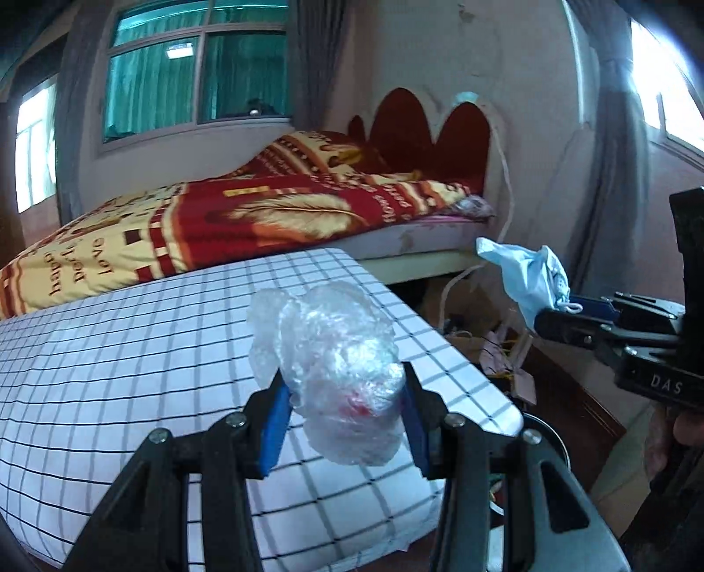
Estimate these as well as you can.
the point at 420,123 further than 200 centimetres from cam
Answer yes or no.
No

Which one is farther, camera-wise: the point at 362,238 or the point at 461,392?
The point at 362,238

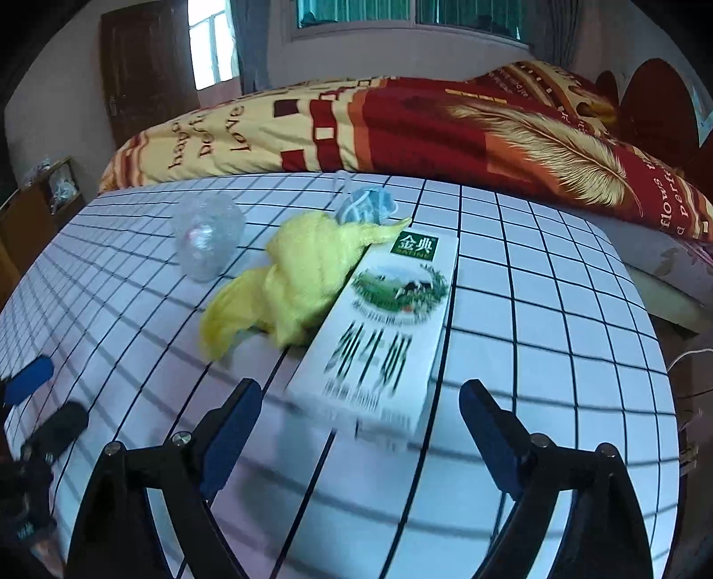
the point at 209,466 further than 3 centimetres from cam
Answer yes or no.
Yes

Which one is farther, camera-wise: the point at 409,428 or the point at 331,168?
The point at 331,168

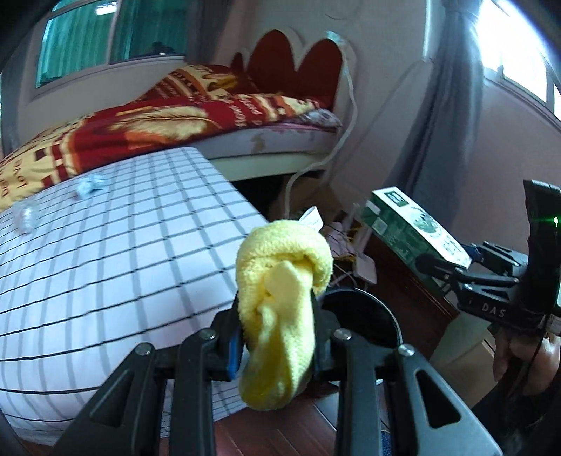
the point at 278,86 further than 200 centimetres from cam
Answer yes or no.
No

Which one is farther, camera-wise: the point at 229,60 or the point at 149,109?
The point at 229,60

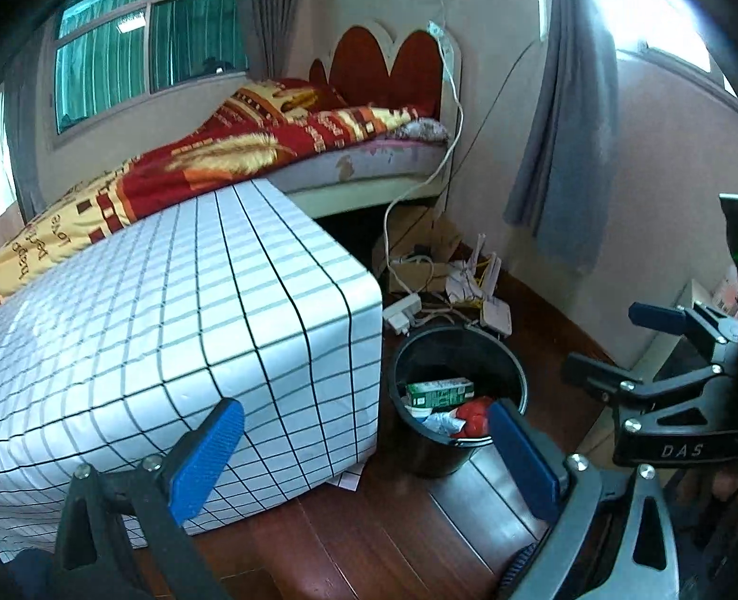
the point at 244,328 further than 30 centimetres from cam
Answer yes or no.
No

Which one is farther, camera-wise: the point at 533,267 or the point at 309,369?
The point at 533,267

